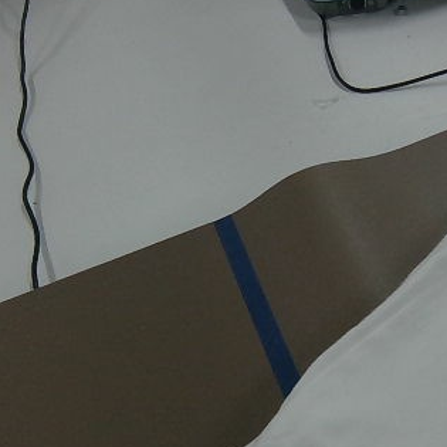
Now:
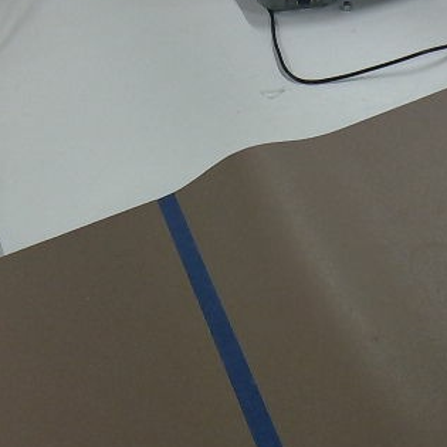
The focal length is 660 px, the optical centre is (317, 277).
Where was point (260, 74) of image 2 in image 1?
[312, 83]
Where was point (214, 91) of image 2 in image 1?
[265, 101]
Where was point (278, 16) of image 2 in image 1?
[331, 21]
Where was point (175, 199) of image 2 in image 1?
[232, 222]
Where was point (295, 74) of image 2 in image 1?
[349, 82]
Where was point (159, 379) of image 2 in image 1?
[218, 418]
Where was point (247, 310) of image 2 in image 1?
[309, 343]
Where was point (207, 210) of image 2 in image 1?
[266, 235]
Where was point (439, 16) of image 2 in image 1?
out of view
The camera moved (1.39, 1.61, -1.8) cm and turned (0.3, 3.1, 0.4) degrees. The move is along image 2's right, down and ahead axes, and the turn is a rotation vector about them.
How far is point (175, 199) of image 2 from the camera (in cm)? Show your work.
Same point in image 1: (232, 222)
Lens distortion: small
With the camera's turn undone = (232, 222) rotated by (-0.3, -3.1, -0.4) degrees = (195, 226)
Disparity in y = 226 - 199 = 27 px
Pixels from centre = 226 - 277 = -51 px
Depth = (focal length * move down - pixels from centre * move ahead) / disparity = (660 * 1.61 - (-51) * (-1.8)) / 27 = (1062.6 - 91.8) / 27 = 970.8 / 27 = 36.0 cm
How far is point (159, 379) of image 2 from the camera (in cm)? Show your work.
Same point in image 1: (218, 418)
Lens distortion: small
With the camera's turn undone = (218, 418) rotated by (-0.3, -3.1, -0.4) degrees = (182, 424)
Disparity in y = 424 - 379 = 45 px
Pixels from centre = 424 - 277 = 147 px
Depth = (focal length * move down - pixels from centre * move ahead) / disparity = (660 * 1.61 - 147 * (-1.8)) / 45 = (1062.6 - (-264.6)) / 45 = 1327.2 / 45 = 29.5 cm
